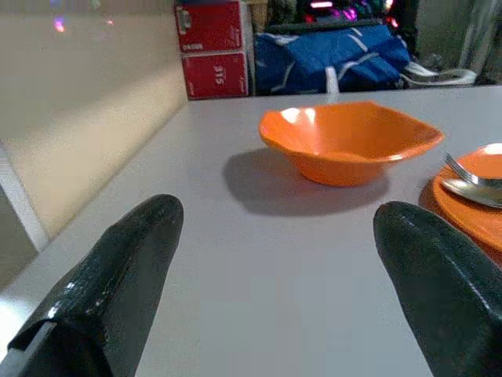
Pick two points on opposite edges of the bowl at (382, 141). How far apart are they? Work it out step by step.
Real size: about 16.1 cm
Edge pixels: (279, 150), (443, 136)
Apparent size = sqrt((443 - 279)^2 + (150 - 136)^2) = 165 px
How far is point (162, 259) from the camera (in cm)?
8.7
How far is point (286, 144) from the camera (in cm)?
39.5
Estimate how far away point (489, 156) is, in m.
0.364
